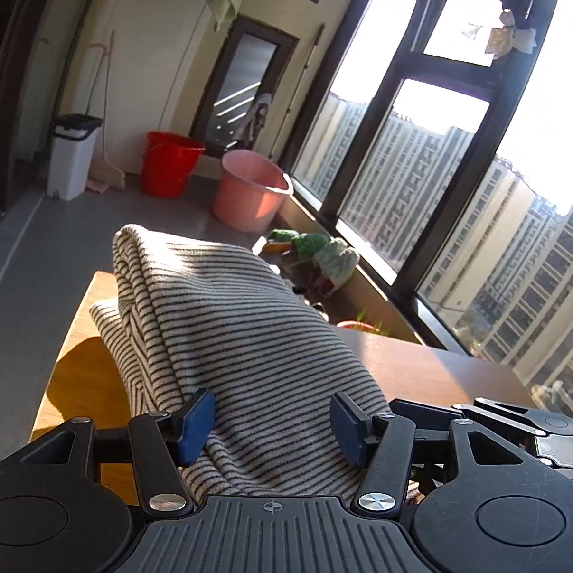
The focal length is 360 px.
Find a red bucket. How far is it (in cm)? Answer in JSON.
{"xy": [171, 157], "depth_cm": 173.1}
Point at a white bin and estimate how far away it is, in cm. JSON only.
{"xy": [76, 131], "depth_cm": 127.1}
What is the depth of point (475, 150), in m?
1.054
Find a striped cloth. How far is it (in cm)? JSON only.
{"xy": [200, 314], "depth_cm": 16.7}
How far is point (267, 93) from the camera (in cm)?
198.5
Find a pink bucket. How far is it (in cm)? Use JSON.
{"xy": [255, 187], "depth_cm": 173.1}
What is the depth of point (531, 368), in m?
0.914
